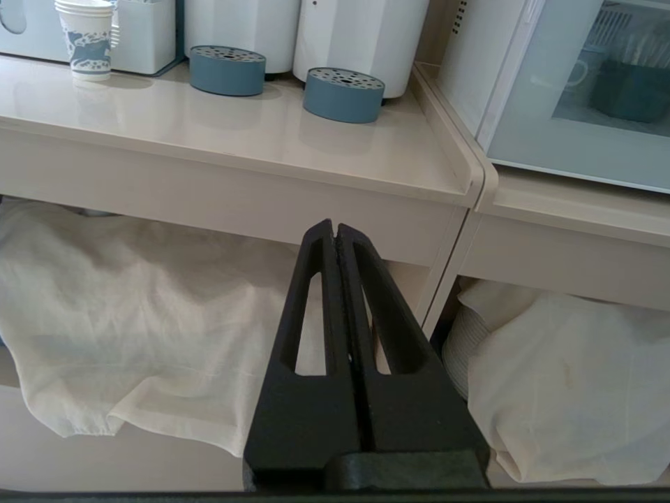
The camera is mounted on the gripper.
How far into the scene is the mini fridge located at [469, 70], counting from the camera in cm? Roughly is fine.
69 cm
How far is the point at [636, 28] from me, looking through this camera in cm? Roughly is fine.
53 cm
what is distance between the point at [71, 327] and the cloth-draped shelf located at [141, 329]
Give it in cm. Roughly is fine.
13 cm
